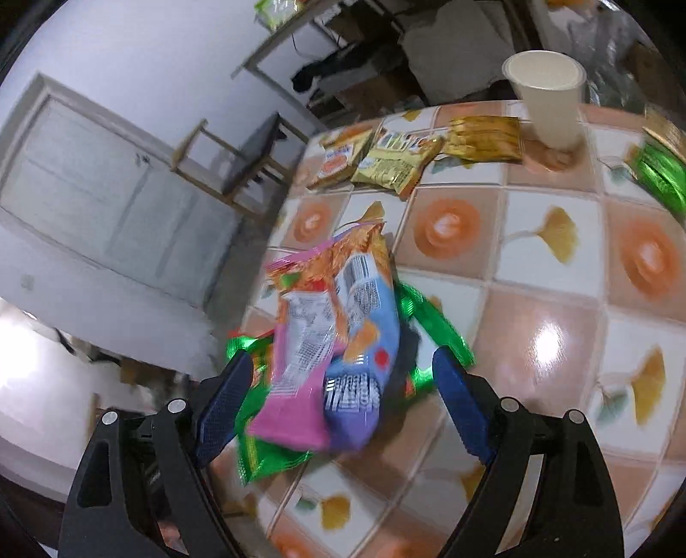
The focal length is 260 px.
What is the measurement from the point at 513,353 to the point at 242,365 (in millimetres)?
187

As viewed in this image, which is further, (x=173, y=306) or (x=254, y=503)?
(x=173, y=306)

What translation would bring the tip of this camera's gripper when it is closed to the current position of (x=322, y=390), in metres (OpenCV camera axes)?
(-0.014, 0.042, 0.054)

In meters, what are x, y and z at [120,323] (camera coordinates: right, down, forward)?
(-1.403, 0.252, 1.242)

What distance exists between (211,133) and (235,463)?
61.17 inches

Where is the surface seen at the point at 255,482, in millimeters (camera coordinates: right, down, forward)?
(-113, 265, 267)

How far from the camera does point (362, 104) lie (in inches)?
40.71

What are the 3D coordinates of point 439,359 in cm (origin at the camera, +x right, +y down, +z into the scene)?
(4.5, 3.4, 11.1)

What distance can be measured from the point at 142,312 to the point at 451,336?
1799 millimetres

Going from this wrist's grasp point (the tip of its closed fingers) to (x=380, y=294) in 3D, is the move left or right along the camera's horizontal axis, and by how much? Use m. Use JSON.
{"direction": "right", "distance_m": 0.032}

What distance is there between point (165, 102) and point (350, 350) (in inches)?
65.36

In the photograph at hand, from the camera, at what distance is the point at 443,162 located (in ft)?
0.911

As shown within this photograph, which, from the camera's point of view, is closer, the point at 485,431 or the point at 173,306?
the point at 485,431

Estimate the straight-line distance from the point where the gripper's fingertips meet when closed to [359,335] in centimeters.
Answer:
7.3

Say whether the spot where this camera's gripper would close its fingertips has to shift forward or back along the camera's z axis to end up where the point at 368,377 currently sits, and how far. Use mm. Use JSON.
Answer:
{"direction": "forward", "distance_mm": 45}

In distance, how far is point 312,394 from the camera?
0.185 metres

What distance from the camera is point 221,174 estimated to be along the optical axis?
4.551 feet

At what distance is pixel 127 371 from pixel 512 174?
2262mm

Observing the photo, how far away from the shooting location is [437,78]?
84.7 centimetres

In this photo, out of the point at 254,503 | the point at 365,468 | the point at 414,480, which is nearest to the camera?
the point at 414,480

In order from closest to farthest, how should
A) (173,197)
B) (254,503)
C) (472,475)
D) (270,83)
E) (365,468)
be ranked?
(472,475)
(365,468)
(254,503)
(270,83)
(173,197)

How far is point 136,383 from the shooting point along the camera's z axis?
1452 mm

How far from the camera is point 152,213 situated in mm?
1357

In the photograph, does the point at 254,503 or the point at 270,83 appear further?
the point at 270,83

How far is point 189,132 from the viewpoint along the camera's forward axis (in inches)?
44.94

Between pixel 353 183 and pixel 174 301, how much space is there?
64.85 inches

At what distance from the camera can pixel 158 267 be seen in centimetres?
145.6
